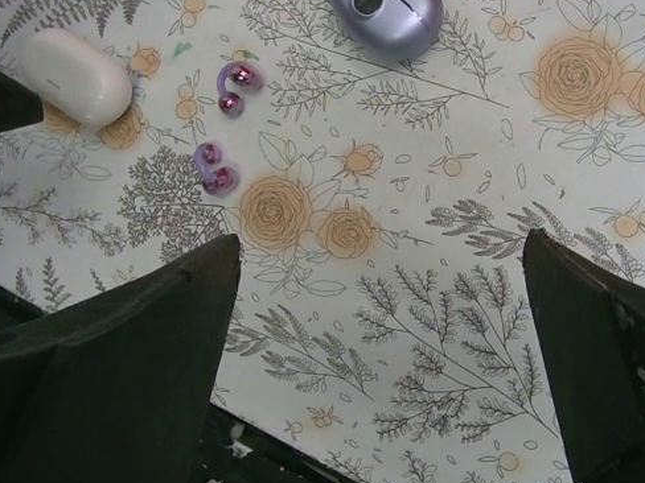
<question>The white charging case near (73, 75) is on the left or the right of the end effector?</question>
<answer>The answer is left.</answer>
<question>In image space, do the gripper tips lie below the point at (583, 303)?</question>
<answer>No.</answer>
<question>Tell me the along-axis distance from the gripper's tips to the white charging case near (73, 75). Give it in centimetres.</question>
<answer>Estimated 13.8 cm.</answer>
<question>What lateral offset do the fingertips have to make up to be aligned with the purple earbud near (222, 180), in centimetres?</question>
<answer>8.5 cm to the left or so.</answer>
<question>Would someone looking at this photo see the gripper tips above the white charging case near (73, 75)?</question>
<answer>No.</answer>
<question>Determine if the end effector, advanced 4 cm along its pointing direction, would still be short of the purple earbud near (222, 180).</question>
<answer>Yes</answer>
